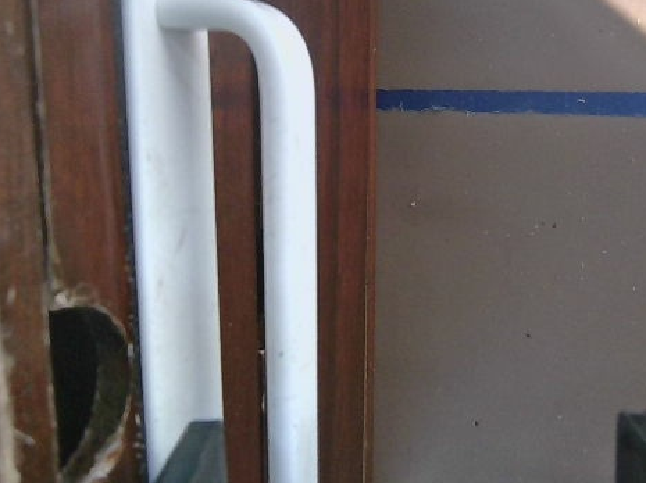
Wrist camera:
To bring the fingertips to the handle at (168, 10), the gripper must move 2.2 inches left, 3.9 inches up and 0.5 inches back.
